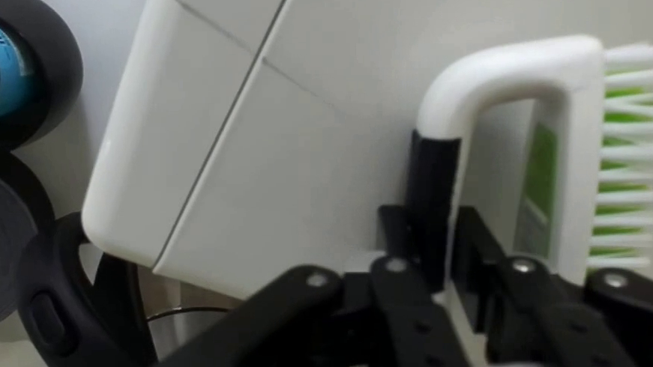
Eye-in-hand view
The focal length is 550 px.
closest to lens, pixel (124,58) or pixel (65,240) - pixel (65,240)
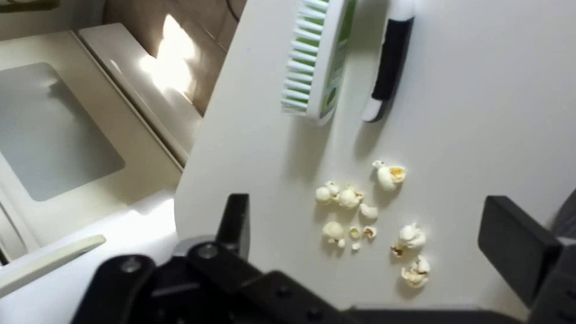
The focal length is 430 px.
closest to lens, pixel (7,202) or pixel (231,236) - pixel (231,236)
